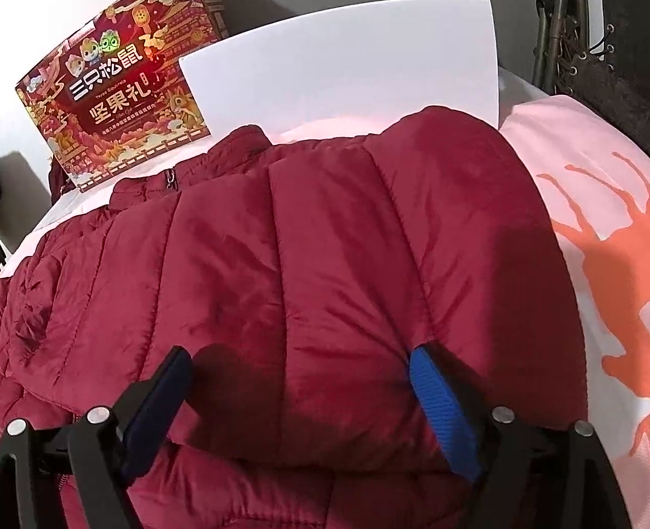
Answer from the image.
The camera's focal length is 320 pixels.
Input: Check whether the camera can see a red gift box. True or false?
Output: true
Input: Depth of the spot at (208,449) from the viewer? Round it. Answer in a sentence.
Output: Along the camera's viewing axis, the spot at (208,449) is 10 centimeters out.
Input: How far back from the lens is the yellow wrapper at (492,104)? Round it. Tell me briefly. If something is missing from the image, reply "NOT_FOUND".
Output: NOT_FOUND
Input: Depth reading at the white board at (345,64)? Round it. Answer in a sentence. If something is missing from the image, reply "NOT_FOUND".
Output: The photo places the white board at (345,64) at a depth of 27 centimeters.
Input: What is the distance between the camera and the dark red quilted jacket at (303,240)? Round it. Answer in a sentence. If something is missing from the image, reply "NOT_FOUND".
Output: The distance between the lens and the dark red quilted jacket at (303,240) is 14 centimeters.
